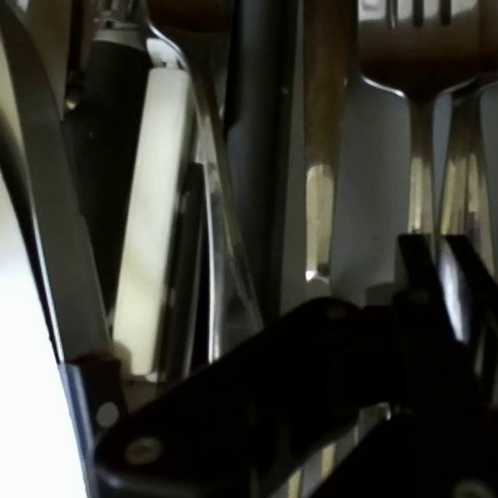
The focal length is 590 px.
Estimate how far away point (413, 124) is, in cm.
19.0
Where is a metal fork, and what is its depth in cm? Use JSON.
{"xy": [418, 14], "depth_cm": 18.8}
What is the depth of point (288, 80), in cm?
20.8
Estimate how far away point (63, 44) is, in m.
0.197
